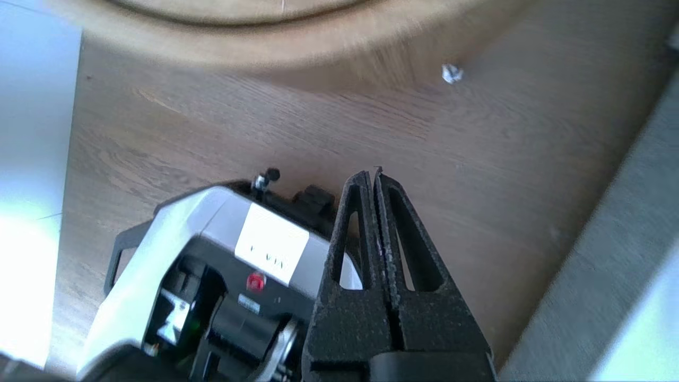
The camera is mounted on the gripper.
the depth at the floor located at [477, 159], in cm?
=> Its depth is about 68.0 centimetres.
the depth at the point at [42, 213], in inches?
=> It's 40.2 inches away.
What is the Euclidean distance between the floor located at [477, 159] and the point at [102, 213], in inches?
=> Close to 41.7 inches.
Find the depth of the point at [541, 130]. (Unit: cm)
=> Depth: 64.4 centimetres.
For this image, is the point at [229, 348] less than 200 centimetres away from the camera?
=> Yes
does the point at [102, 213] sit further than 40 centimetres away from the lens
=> Yes
